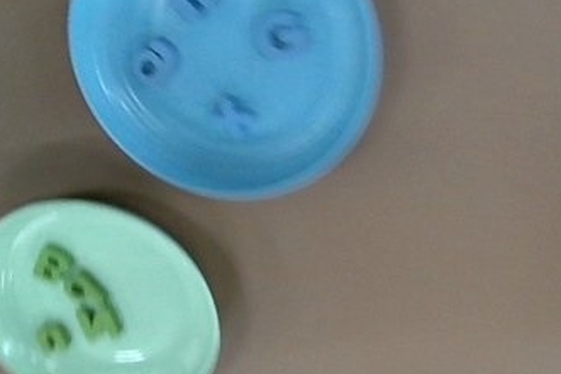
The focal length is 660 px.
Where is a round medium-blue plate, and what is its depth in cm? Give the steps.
Pixel: (226, 49)
Edges: (70, 44), (380, 44)
Size in pixels = 380 - 70 = 310 px
Physical size ≈ 19.7 cm
Depth = focal length × physical size / size in pixels = 660 × 19.7 / 310 = 41.9 cm
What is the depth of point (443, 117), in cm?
44.0
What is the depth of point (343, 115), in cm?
43.1
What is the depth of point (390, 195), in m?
0.466
